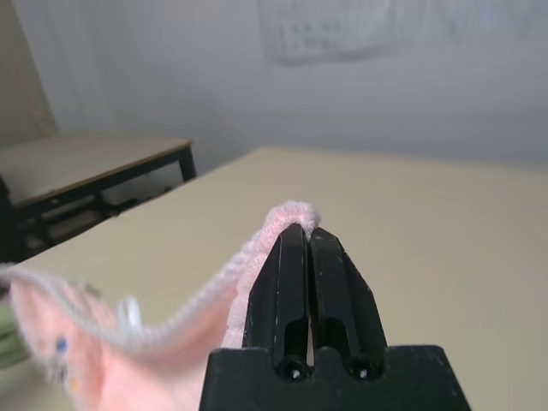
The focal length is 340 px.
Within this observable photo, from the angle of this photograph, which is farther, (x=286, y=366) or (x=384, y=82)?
(x=384, y=82)

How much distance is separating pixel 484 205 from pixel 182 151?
1148 millimetres

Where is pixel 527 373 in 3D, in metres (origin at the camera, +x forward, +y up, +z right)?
(0.345, -0.172, 0.265)

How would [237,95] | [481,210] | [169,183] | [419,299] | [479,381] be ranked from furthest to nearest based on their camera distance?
[169,183], [237,95], [481,210], [419,299], [479,381]

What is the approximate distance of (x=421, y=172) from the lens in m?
0.85

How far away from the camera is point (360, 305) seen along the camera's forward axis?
8.6 cm

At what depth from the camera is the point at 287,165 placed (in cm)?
104.5

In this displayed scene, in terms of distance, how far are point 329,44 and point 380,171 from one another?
2.028 ft

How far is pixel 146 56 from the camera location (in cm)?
182.3

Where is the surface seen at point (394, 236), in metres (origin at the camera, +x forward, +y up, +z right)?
(0.605, -0.055, 0.225)

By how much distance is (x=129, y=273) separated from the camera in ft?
1.98

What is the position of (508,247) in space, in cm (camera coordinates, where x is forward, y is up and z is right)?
(53.7, -6.5, 38.4)

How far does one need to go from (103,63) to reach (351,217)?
2.02 metres

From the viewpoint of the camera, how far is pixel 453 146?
3.742 ft

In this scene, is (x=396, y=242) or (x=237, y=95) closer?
(x=396, y=242)

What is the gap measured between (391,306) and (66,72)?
2.50 meters

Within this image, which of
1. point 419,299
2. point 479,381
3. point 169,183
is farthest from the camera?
point 169,183

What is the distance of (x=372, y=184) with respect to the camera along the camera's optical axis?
82.8 centimetres

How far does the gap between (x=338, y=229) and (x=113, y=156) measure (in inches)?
42.80

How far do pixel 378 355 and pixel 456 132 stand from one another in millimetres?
1238

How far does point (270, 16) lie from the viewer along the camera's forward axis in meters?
1.33

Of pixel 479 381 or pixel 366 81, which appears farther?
pixel 366 81

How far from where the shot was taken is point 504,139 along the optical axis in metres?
1.05
